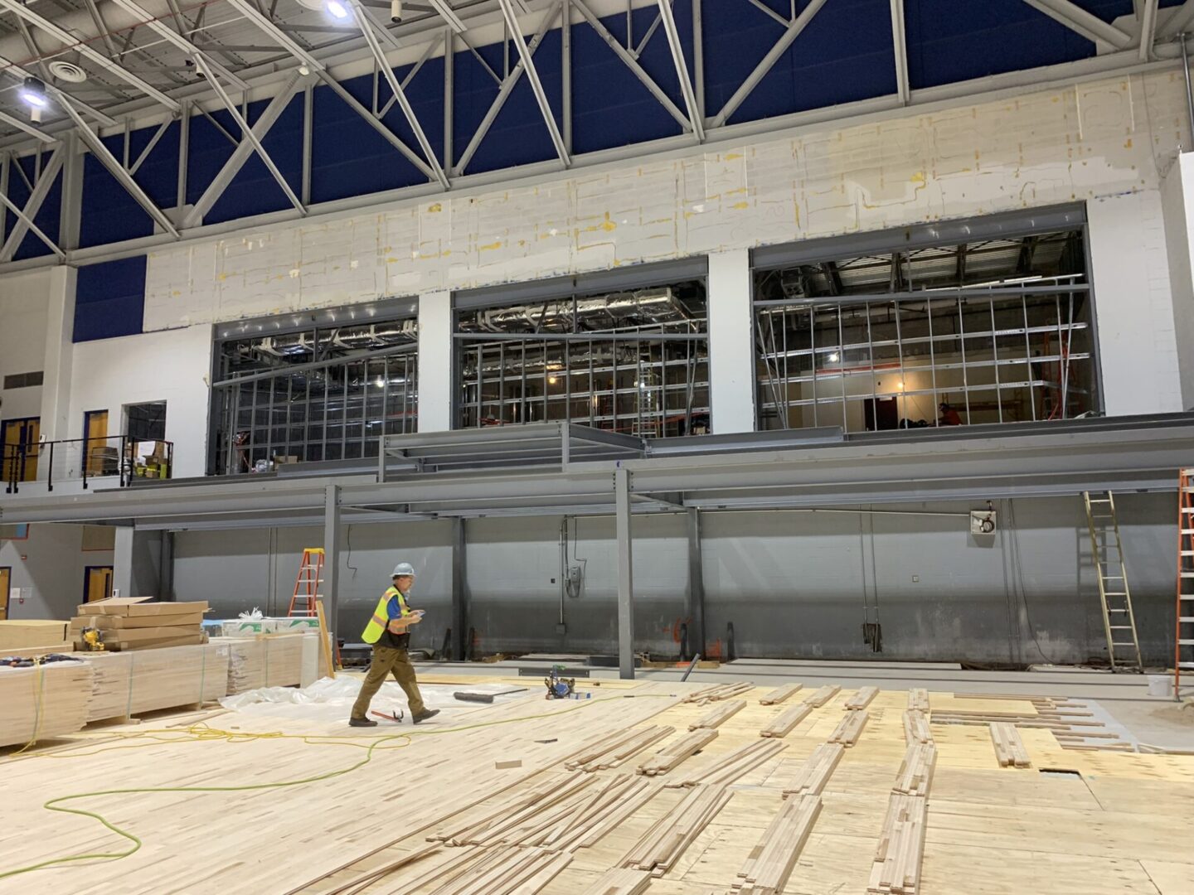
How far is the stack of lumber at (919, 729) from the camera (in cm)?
825.0
